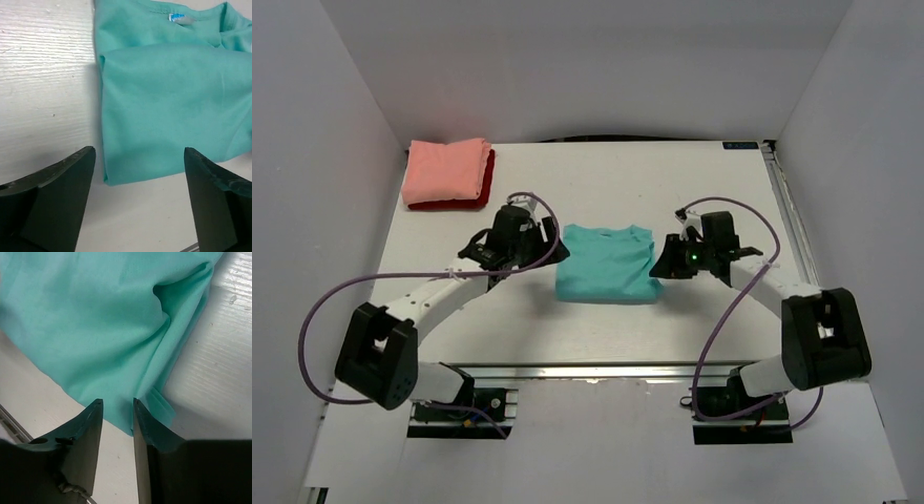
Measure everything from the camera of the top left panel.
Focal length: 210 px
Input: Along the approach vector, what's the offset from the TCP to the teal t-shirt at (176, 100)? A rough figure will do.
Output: 10 cm
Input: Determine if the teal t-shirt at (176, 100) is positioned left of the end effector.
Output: No
